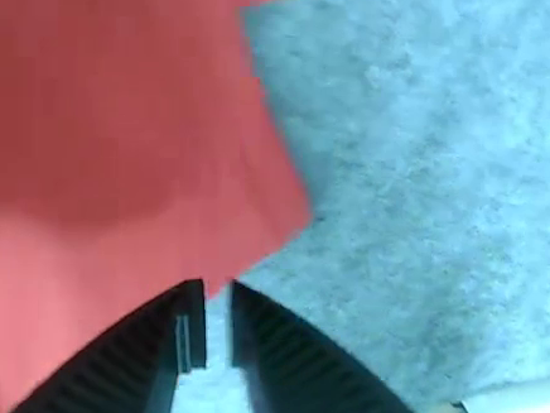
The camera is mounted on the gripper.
distance from camera to point <244, 14>, in m? No need to be exact.
Answer:
0.13 m.
distance camera point <425, 234>
(in m) No need to be exact.
Answer:
0.18 m.
If I drew a straight line from point <510, 71> to point <293, 307>, how long would it be, in m? No need to be exact.
Answer:
0.09 m.
Find the distance between point <293, 307> and the camera. (in m) No need to be exact.
Answer:
0.18 m.
Point <3, 390> and point <208, 47>: which is further from the camera?
Answer:
Point <3, 390>.
From the camera, how far is point <510, 71>, in m? No need to be exact.
Answer:
0.15 m.
